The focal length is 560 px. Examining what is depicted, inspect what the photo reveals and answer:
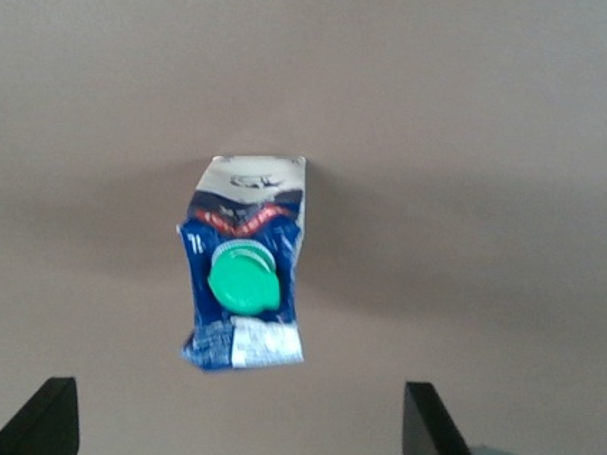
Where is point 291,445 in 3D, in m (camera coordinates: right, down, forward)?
(-0.012, 0.203, 0.527)

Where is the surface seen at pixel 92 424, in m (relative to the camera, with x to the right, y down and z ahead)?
(-0.198, 0.184, 0.520)

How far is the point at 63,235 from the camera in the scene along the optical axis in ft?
1.520

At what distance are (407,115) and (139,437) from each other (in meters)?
0.380

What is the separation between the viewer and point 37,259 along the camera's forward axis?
47.0 cm

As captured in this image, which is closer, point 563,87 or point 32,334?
point 563,87

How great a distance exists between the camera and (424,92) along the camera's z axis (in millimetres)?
428

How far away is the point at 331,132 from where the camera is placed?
0.438m

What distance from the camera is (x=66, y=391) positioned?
0.474ft

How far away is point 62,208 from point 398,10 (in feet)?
1.030

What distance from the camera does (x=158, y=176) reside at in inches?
17.62

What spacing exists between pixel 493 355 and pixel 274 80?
30.4 centimetres

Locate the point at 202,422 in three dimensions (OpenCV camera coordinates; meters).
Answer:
(-0.094, 0.180, 0.520)

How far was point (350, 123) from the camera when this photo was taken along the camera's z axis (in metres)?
0.435

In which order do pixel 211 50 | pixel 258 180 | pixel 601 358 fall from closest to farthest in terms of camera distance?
pixel 258 180
pixel 211 50
pixel 601 358

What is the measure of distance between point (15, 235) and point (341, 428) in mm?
337

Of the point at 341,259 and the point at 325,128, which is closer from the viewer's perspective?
the point at 325,128

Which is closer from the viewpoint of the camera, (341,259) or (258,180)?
(258,180)

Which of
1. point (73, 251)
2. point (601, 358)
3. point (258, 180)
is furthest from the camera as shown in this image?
point (601, 358)

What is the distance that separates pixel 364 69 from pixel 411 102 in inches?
1.78

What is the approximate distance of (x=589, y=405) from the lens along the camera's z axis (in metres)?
0.514

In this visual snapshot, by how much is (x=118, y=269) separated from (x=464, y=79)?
0.324 m

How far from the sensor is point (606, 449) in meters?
0.528
